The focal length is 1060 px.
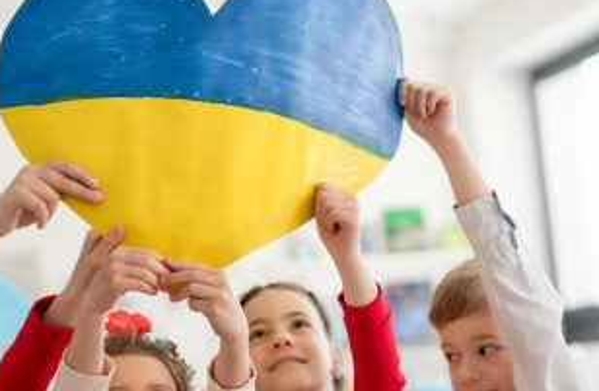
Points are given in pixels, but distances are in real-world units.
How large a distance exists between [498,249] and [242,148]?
0.44 m

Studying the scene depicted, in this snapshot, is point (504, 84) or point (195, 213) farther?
point (504, 84)

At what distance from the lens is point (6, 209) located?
1.23 m

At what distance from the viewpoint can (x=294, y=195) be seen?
132 centimetres

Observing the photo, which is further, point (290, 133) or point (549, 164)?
point (549, 164)

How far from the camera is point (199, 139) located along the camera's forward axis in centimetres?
124

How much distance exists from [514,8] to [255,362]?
438cm

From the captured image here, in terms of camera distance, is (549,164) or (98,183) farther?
(549,164)

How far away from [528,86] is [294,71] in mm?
5196

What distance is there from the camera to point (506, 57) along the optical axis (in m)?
5.98

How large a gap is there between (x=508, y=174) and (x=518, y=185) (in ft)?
0.29

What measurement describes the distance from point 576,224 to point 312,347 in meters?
4.51

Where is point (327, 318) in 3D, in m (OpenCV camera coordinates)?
(0.05, 0.23, 1.98)

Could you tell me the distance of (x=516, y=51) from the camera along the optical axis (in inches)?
232

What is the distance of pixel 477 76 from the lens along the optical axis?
6.22m

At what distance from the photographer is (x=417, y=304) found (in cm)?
584

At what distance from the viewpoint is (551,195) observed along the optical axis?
6131 mm

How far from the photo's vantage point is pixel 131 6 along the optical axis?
124cm

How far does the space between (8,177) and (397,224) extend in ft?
7.11

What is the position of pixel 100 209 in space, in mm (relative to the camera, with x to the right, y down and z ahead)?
(-239, 17, 1257)

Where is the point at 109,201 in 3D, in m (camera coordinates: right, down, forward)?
(-0.23, 0.01, 1.25)
